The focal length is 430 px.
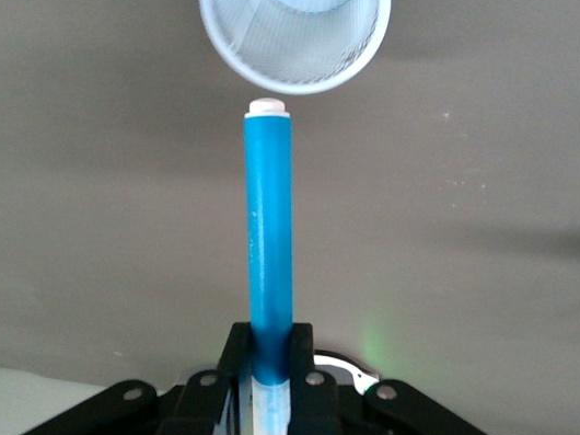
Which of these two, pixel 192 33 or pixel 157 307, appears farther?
pixel 157 307

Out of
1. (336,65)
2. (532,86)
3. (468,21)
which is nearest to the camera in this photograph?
(336,65)

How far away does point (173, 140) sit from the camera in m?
0.400

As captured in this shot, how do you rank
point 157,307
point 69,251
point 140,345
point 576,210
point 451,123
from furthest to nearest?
point 140,345
point 157,307
point 69,251
point 576,210
point 451,123

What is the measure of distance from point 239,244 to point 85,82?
0.768 feet

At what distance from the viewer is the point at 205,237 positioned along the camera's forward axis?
0.499 meters

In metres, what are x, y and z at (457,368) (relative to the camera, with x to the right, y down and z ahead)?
(0.254, 0.229, 0.645)

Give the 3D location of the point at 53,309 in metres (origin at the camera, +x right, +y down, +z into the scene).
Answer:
(-0.391, 0.151, 0.699)

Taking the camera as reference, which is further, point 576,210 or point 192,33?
point 576,210

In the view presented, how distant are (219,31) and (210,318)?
0.505 m

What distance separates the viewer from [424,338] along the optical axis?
59.3 cm

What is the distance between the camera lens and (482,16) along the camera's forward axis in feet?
0.920

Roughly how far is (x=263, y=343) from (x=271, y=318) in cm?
1.0

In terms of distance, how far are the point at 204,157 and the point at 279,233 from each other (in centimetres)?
28.6

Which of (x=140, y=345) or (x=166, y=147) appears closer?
(x=166, y=147)

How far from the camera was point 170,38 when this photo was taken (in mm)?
325

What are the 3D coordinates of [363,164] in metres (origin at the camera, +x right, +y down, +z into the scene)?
(0.068, -0.049, 0.388)

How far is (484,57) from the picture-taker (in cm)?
30.0

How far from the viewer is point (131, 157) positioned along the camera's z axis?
0.422 meters

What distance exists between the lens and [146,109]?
0.377 m

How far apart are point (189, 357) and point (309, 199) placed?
46.7 centimetres

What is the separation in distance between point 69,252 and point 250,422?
494 millimetres

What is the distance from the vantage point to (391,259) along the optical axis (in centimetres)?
48.0
